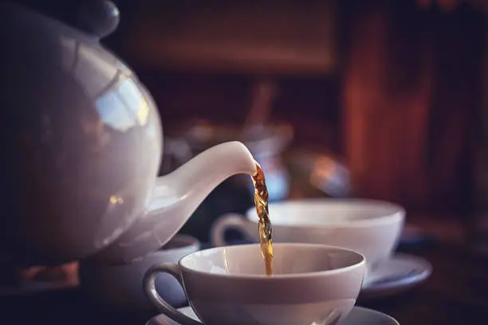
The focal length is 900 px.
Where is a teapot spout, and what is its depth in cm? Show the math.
Pixel: (179, 200)
Opposite edges: (104, 262), (242, 144)
Size in pixels = √((242 − 104)² + (262 − 144)²) = 182 px
Real size ≈ 9.9 cm
Distance from the camera = focal length × real size ÷ size in pixels = 900 × 9.9 ÷ 182 = 49.0 cm
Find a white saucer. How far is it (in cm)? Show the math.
Pixel: (395, 276)
Opposite edges: (361, 290), (429, 263)
Size in pixels = √((429 − 361)² + (290 − 263)²) = 73 px
Real size ≈ 4.6 cm
Distance from the camera = focal length × real size ÷ size in pixels = 900 × 4.6 ÷ 73 = 56.7 cm
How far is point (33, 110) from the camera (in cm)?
43.0
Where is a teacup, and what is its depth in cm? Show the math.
Pixel: (326, 225)
Opposite edges: (216, 221), (403, 226)
Size in pixels = √((403 − 216)² + (226 − 221)²) = 187 px
Real size ≈ 12.1 cm
Distance from the camera = focal length × real size ÷ size in pixels = 900 × 12.1 ÷ 187 = 58.2 cm
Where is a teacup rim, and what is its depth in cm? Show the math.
Pixel: (277, 276)
Opposite edges: (179, 266), (364, 261)
Size in pixels = √((364 − 179)² + (266 − 261)²) = 185 px
Real size ≈ 9.1 cm
Distance from the camera = focal length × real size ÷ size in pixels = 900 × 9.1 ÷ 185 = 44.3 cm
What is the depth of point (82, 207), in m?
0.443
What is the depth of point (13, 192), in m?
0.432
